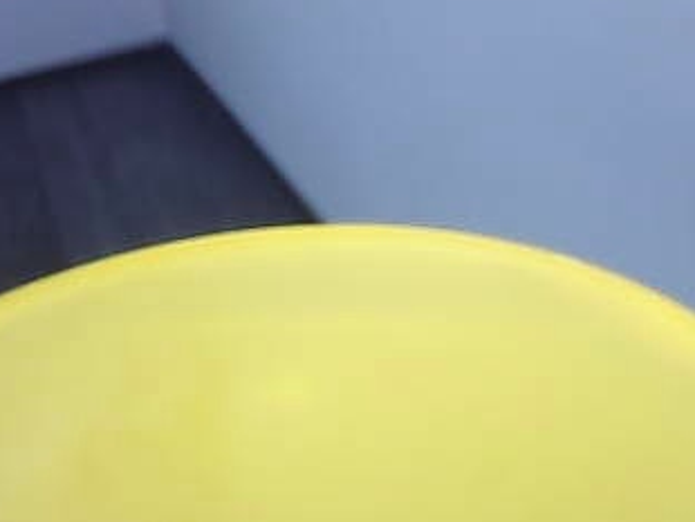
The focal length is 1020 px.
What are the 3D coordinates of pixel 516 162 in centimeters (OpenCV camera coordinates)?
(18.1, -10.6, 107.9)

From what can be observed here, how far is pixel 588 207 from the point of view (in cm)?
97.8

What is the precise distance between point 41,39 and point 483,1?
1870 millimetres

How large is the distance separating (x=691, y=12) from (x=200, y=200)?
1.405m

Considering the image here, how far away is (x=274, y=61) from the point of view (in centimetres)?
181.5

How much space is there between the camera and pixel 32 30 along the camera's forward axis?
103.13 inches

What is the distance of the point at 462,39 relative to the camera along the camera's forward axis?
1.099 meters

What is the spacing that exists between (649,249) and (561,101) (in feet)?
0.542

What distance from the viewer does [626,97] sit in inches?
33.59

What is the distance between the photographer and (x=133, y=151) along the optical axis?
2.284 meters

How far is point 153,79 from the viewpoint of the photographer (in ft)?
8.647

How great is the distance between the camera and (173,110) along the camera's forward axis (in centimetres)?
244.0

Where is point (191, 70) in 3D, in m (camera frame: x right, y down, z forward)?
(-0.397, -0.488, 2.631)

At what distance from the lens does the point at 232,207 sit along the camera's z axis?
1.986 meters

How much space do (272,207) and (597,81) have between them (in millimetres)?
1138

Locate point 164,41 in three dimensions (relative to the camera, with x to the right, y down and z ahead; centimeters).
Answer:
(-48.1, -58.1, 272.2)
